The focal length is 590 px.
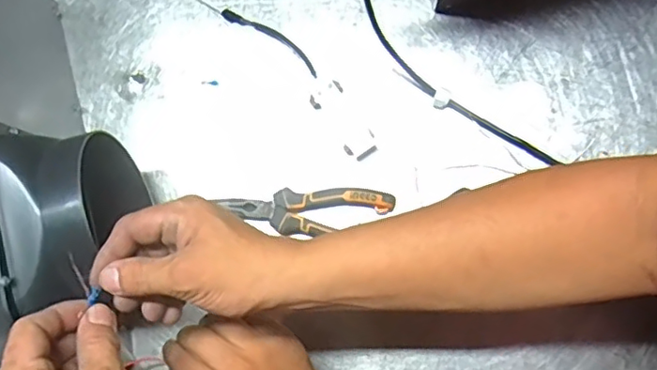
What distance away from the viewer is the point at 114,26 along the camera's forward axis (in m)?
0.653

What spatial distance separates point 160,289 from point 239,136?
290mm

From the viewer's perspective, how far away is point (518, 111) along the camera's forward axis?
0.606m

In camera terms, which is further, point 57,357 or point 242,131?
point 242,131

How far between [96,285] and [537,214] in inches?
11.14

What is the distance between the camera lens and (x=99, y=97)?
0.644 meters

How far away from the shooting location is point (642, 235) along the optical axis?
0.337 meters

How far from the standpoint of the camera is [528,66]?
2.018ft

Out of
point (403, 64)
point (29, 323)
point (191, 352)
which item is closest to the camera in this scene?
point (29, 323)

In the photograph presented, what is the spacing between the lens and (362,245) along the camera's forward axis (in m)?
0.368

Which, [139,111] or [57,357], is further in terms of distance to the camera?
[139,111]

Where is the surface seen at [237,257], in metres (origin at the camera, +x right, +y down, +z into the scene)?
(-0.057, 0.045, 0.366)

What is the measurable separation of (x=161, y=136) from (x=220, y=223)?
0.300 meters

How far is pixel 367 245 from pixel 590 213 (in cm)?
13.3

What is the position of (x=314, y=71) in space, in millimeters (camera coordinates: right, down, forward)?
(-14, -118, 613)

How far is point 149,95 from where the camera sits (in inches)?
25.29

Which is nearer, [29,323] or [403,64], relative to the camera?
[29,323]

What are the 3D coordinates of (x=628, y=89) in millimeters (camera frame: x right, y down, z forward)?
(314, -100, 613)

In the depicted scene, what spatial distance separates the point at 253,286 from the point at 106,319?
0.323 feet

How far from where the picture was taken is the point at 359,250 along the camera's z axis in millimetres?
367

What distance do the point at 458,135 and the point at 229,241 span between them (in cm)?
32.0

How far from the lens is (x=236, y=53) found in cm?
62.9

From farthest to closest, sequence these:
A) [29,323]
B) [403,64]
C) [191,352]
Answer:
[403,64] → [191,352] → [29,323]
